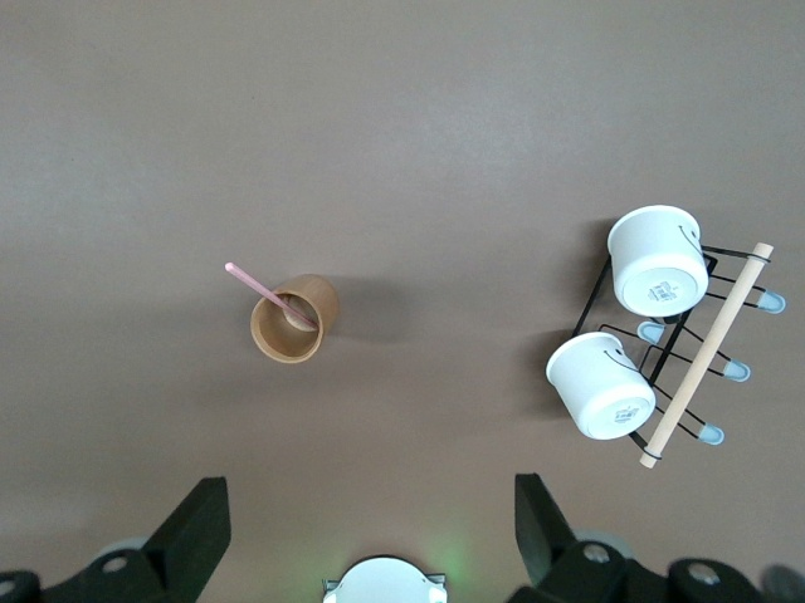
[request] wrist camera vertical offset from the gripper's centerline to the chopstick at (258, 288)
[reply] Up 3.8 centimeters.
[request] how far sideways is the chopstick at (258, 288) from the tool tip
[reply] Left 13.2 centimeters.
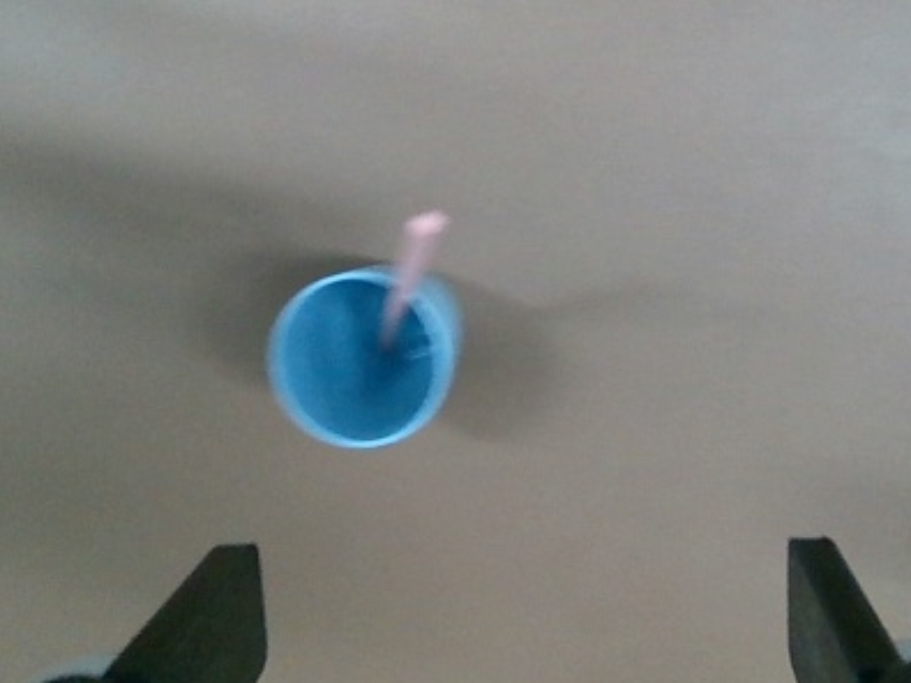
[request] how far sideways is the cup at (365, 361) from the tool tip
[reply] Left 10.5 centimeters.
